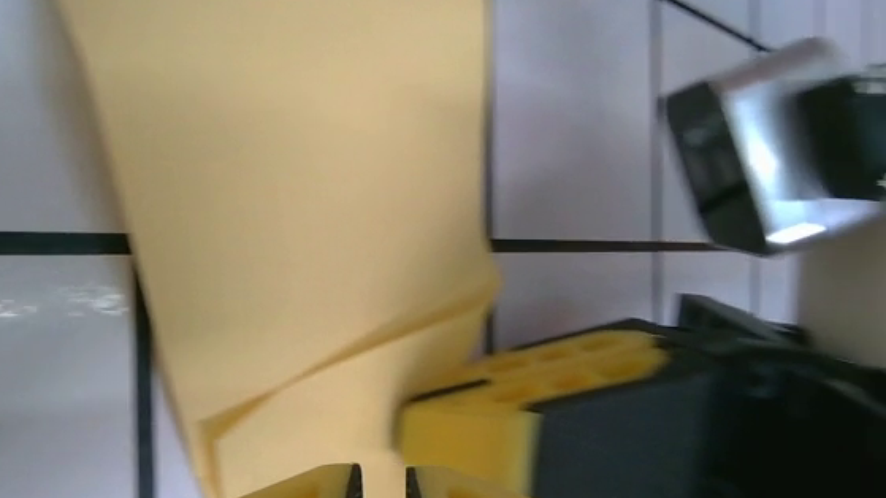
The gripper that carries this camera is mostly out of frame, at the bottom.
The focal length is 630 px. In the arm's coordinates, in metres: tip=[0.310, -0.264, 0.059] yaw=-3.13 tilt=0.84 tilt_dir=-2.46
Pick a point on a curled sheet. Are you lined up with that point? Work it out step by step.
Curled sheet: pixel (281, 54)
Spot straight below the gripper: (228, 433)
Error right in the picture: about 0.012 m
Error up in the picture: about 0.082 m
Picture right, in the arm's axes = (cos(yaw), sin(yaw)) = (cos(-3.13), sin(-3.13)) = (-1.000, -0.012)
Picture up, in the arm's axes = (-sin(yaw), cos(yaw)) = (0.012, -1.000)
Move = error right * picture right + error up * picture up = 0.012 * (-1.000, -0.012) + 0.082 * (0.012, -1.000) = (-0.011, -0.082) m
Target = tip + move = (0.310, -0.264) + (-0.011, -0.082) = (0.299, -0.346) m
Distance to move = sqrt((-0.011)^2 + (-0.082)^2) = 0.083 m
Lined up (within 0.02 m)? 0.083 >= 0.02, so no
